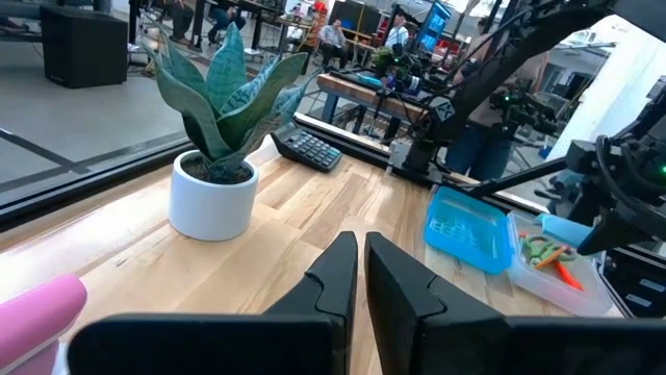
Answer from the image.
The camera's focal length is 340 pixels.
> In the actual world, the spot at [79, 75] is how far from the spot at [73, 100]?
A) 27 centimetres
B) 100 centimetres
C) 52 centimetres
A
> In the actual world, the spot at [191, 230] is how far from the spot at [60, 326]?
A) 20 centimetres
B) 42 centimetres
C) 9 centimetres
A
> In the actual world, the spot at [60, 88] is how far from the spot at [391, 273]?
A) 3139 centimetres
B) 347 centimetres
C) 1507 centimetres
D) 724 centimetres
B
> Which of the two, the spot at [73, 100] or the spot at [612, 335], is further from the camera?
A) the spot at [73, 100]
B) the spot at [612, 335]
A
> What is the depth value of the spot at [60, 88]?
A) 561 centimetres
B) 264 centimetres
B
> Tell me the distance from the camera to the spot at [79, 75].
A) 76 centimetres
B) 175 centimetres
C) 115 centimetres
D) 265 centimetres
D
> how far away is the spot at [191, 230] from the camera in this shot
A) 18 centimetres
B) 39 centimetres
B
